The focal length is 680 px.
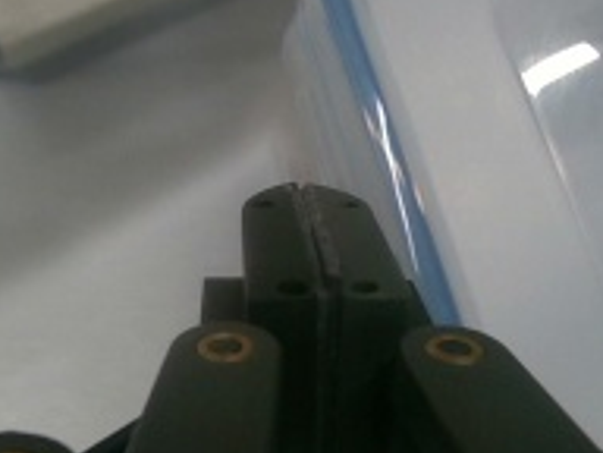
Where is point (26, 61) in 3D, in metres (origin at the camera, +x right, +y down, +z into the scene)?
(-0.067, -0.040, 0.164)

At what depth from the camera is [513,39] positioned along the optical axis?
0.602 ft

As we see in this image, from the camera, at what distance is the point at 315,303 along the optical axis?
8.7 cm

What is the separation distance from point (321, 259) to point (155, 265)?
0.07 m

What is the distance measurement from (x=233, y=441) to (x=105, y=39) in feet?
0.44

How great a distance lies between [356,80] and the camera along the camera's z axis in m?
0.14

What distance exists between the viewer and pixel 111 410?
0.14 metres

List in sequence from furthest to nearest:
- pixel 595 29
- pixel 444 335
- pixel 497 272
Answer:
pixel 595 29
pixel 497 272
pixel 444 335

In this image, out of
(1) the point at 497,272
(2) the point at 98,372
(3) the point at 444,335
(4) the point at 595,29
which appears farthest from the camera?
(4) the point at 595,29

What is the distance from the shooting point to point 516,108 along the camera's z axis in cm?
18.0

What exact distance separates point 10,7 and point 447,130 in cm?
10.6

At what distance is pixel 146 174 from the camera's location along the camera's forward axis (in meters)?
0.16

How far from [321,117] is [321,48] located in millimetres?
17

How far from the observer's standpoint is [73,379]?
0.473ft

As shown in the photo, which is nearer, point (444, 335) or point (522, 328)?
point (444, 335)

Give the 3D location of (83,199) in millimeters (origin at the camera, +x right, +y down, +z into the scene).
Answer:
(-51, -6, 157)

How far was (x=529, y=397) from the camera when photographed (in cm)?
7.1

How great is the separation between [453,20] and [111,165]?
0.09m

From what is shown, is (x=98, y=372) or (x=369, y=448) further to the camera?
(x=98, y=372)

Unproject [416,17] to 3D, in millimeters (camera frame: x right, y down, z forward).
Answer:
(28, -51, 173)

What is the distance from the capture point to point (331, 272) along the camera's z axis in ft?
0.30

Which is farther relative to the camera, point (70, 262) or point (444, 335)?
point (70, 262)
